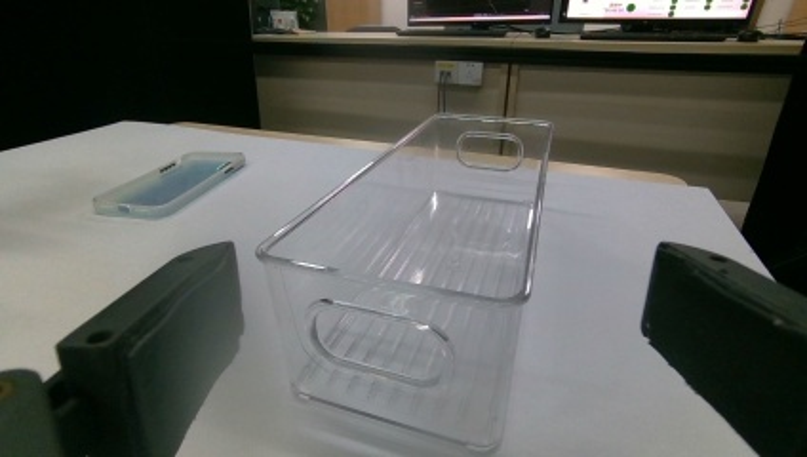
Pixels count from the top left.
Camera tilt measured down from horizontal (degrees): 28
